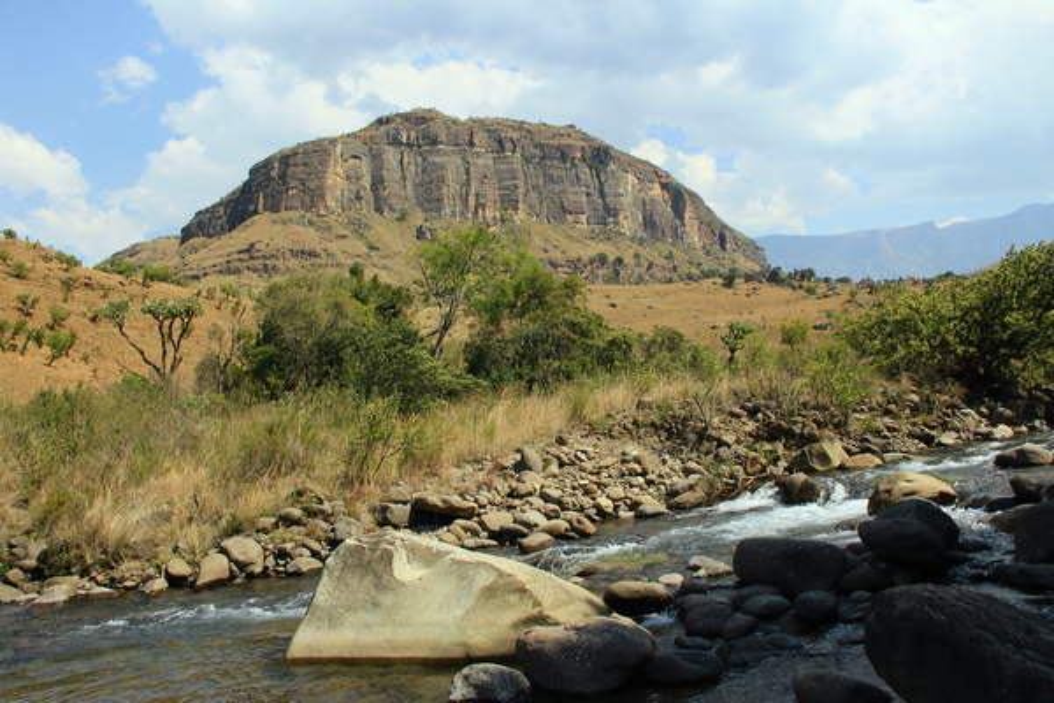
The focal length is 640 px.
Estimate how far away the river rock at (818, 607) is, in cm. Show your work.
Opposite edges: (792, 606), (838, 606)
True span ≈ 37.5 cm
Apparent span = 838 - 792 = 46 px
Distance = focal length × true span / apparent span = 640 × 37.5 / 46 = 521.7 cm
